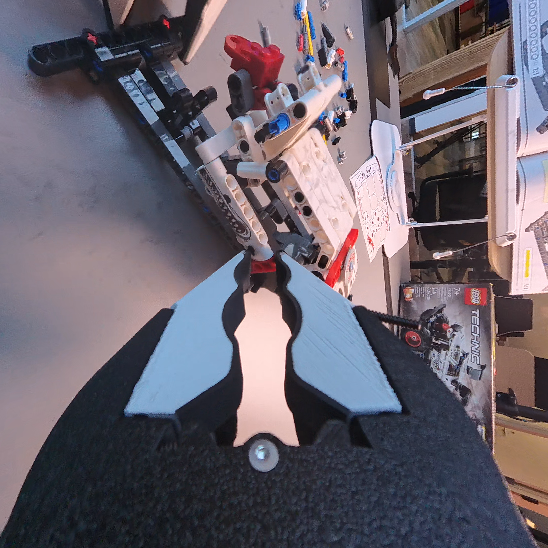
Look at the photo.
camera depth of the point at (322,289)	10.5 centimeters
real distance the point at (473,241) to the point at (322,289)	235.1 centimeters
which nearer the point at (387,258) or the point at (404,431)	The point at (404,431)
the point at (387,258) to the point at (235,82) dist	43.4 centimeters
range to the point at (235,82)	12.0 centimeters
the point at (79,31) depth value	13.2 centimeters
